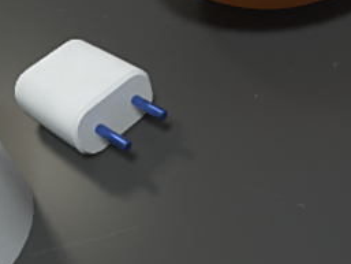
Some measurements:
How much more remote from the camera is pixel column 79, row 22 than the plug near column 86, row 96?
=> Just about 8.4 cm.
How much more remote from the camera is pixel column 44, row 75 than pixel column 33, row 256?
=> Just about 3.1 cm.
How much more remote from the camera is pixel column 312, row 67 than pixel column 346, row 134?
=> Just about 2.9 cm.
From the plug near column 86, row 96, how far is pixel column 44, row 75?
=> Just about 2.6 cm.
